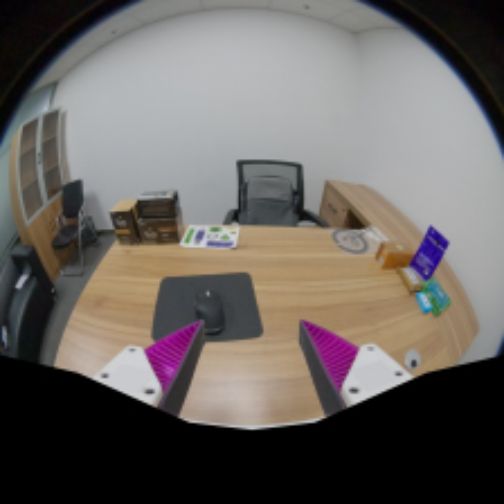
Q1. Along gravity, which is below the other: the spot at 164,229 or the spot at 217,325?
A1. spot at 217,325

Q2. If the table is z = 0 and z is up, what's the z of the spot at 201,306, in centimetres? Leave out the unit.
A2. 3.6

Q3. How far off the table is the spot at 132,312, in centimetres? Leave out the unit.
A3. 0.0

